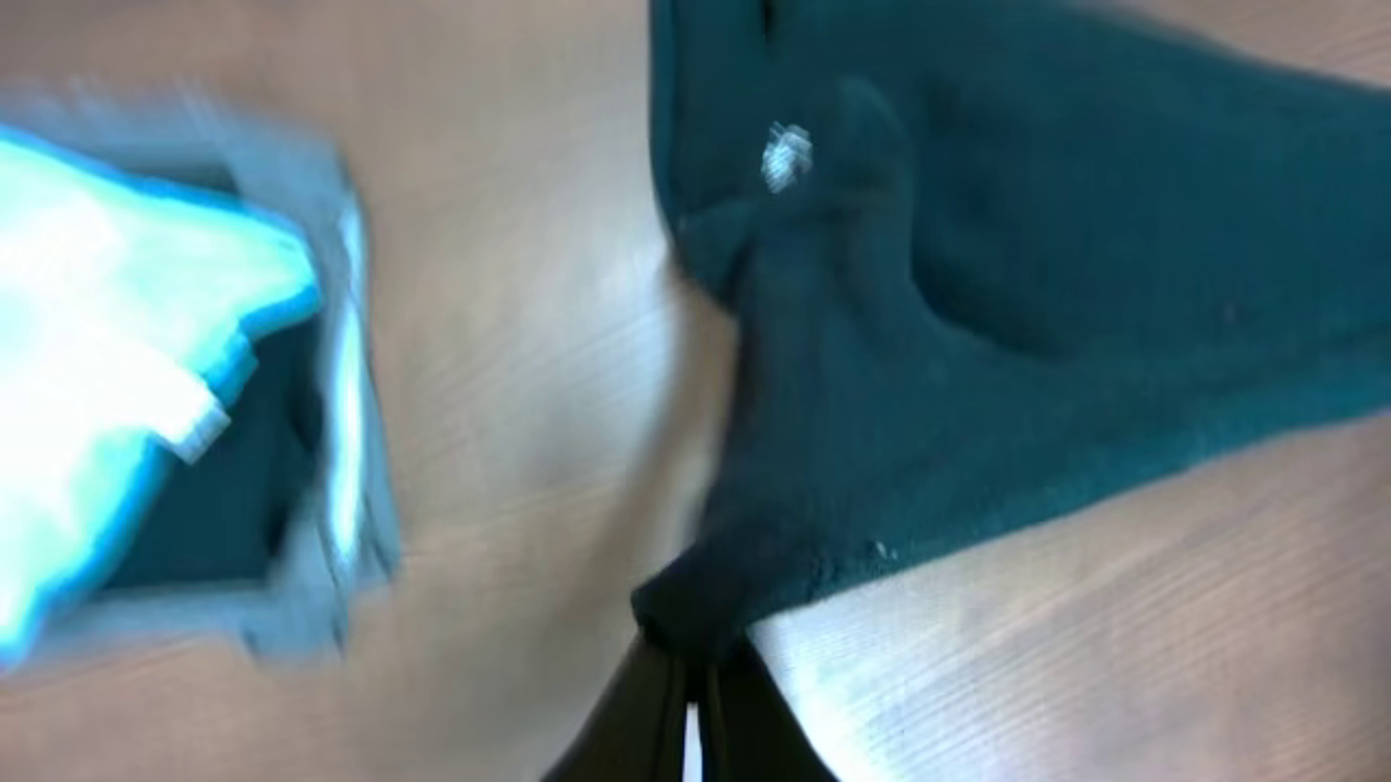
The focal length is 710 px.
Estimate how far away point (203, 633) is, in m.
0.42
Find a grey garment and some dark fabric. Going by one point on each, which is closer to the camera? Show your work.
Grey garment: pixel (277, 185), depth ≈ 40.1 cm
Dark fabric: pixel (209, 535), depth ≈ 32.9 cm
Compare the depths: 32.9 < 40.1
Answer: dark fabric
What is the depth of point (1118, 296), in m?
0.47
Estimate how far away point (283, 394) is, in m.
0.35
